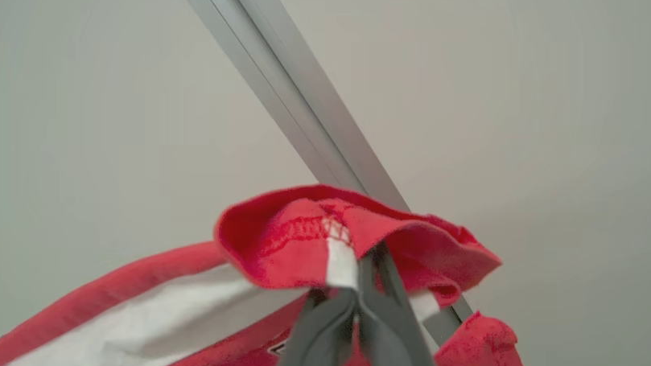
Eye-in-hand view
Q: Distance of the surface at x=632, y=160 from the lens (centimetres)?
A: Around 30.3 centimetres
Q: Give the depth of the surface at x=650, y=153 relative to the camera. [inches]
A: Around 11.6 inches
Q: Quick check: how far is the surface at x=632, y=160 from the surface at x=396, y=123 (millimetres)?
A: Around 194 millimetres
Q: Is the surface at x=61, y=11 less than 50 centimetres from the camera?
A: Yes
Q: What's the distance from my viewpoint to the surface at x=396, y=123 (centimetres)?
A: Around 35.3 centimetres
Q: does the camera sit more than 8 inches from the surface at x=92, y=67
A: Yes
